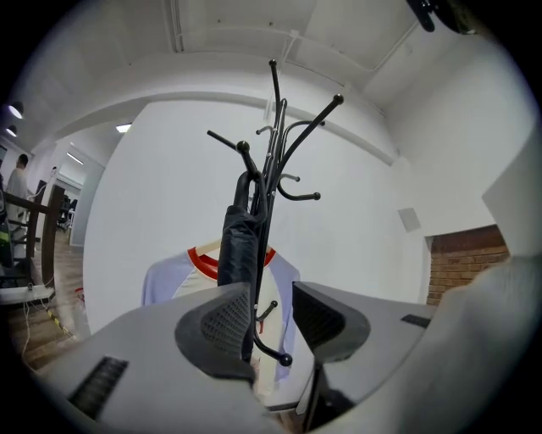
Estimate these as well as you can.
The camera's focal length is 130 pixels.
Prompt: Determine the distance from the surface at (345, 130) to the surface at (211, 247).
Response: roughly 1.238 metres

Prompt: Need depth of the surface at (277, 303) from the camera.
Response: roughly 0.358 metres

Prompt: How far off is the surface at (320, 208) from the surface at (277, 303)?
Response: roughly 0.530 metres

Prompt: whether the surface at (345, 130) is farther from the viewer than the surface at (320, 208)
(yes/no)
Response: yes

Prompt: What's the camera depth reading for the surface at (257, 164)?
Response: roughly 0.672 metres

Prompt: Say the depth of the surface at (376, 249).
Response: roughly 0.738 metres

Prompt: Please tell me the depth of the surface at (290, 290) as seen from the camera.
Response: roughly 0.392 metres

